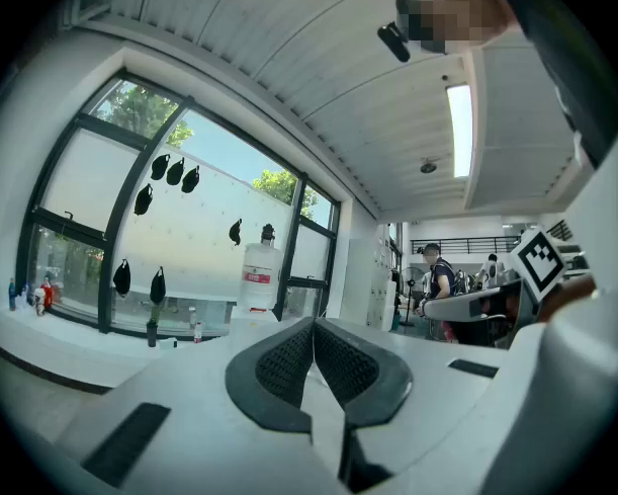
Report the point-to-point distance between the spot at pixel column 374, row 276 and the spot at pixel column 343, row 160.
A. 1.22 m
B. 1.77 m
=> B.
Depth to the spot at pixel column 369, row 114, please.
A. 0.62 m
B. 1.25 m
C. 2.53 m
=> B.
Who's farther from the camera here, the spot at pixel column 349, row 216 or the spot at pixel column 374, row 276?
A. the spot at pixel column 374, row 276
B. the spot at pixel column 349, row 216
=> B.
